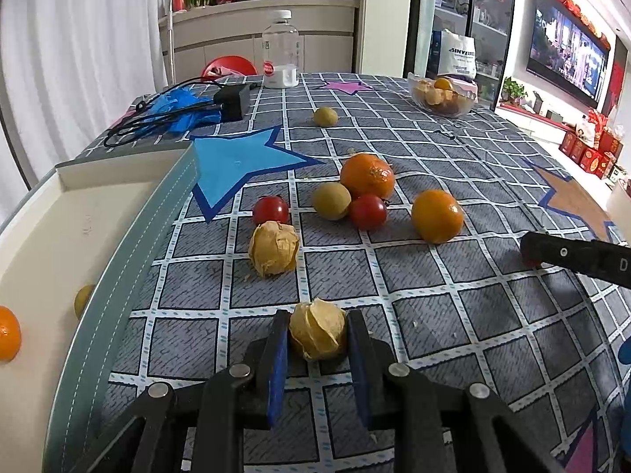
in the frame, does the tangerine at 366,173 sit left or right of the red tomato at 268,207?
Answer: right
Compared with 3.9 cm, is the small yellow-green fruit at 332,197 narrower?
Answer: yes
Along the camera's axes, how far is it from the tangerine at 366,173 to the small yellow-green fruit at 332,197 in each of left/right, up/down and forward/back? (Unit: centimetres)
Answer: left: 2.4 cm; down: 1.8 cm; back: 0.6 cm
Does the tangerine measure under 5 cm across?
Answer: yes
